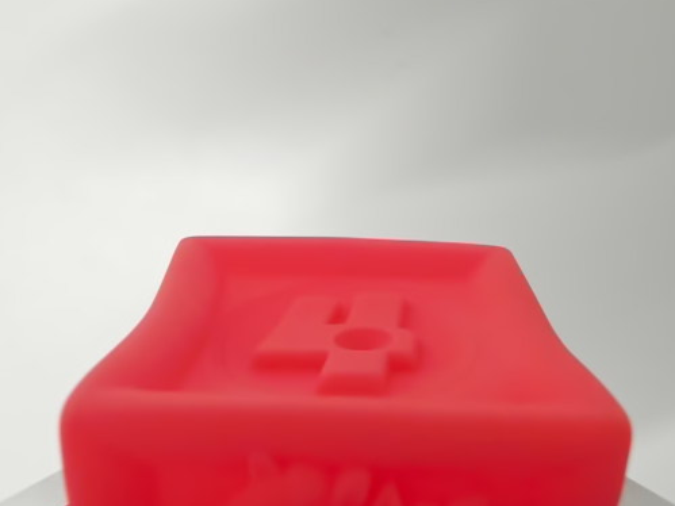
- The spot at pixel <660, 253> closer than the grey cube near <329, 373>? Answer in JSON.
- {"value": null}
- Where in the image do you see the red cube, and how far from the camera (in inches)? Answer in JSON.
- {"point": [346, 429], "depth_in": 3}
